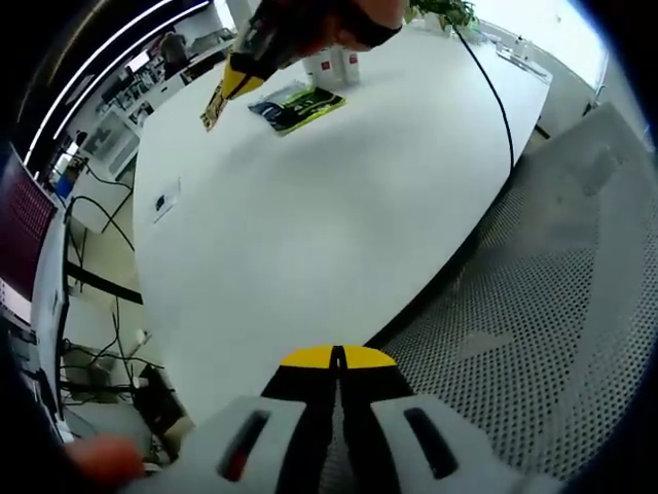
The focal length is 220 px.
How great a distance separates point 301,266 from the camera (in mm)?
187

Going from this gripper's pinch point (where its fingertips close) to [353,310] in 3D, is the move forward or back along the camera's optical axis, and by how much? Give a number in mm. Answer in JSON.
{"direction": "forward", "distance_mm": 42}

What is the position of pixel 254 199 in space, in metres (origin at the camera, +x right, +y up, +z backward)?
(-0.086, 0.053, -0.225)

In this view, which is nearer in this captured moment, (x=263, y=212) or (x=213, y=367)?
(x=213, y=367)

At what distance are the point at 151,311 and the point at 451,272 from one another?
0.33m

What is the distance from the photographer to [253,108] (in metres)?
0.31

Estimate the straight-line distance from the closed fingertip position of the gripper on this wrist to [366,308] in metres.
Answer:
0.05

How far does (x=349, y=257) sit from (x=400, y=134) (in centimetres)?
17.4

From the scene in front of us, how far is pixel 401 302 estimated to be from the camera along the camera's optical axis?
0.533 feet

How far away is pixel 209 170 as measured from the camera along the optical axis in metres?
0.27

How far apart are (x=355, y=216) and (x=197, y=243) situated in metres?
0.18

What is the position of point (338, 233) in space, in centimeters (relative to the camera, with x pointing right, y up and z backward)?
(0.6, 1.3, -19.4)

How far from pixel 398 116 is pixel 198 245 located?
30.4 cm

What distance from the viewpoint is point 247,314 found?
0.18 m

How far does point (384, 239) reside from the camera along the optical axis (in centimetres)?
18.6

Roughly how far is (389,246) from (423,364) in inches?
4.05

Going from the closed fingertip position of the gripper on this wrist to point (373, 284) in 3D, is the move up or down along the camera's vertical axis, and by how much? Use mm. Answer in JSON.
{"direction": "up", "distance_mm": 21}

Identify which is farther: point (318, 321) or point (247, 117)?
point (247, 117)

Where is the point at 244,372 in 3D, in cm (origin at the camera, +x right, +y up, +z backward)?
(-7.7, -10.8, -15.6)

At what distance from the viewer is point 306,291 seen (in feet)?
0.58

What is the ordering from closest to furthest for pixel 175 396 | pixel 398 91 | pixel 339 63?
pixel 175 396 → pixel 339 63 → pixel 398 91

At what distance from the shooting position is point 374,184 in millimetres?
209

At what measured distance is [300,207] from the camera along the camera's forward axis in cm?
21.1

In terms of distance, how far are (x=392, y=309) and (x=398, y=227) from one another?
0.236 feet

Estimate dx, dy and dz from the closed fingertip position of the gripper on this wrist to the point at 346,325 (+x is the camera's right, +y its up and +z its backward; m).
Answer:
(0.014, -0.010, -0.038)

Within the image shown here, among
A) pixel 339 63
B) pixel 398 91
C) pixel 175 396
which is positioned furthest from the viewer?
pixel 398 91
